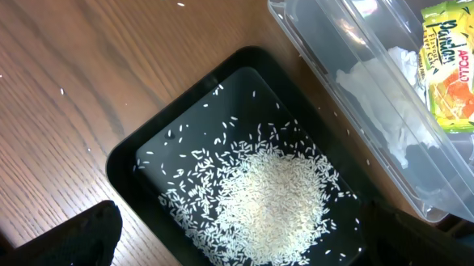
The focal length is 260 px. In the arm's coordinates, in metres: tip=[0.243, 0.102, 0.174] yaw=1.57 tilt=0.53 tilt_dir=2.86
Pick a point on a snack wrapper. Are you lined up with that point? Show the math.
Snack wrapper: pixel (454, 63)
Where the gripper would land: (209, 162)
Offset right in the picture ≈ 0.237 m
Offset up in the picture ≈ 0.101 m
Picture right, in the arm's axes = (cos(yaw), sin(yaw)) = (cos(1.57), sin(1.57)) = (0.001, 1.000)
Picture up, in the arm's axes = (-sin(yaw), cos(yaw)) = (-1.000, 0.001)
Move = offset right × picture right + offset up × picture up = 0.237 × (0.001, 1.000) + 0.101 × (-1.000, 0.001) = (-0.101, 0.237) m
New position = tip + move = (0.243, 0.102) + (-0.101, 0.237) = (0.142, 0.339) m
Length of the move = √((-0.101)² + 0.237²) = 0.258 m
Lined up (within 0.02 m)? 0.258 ≥ 0.02, so no
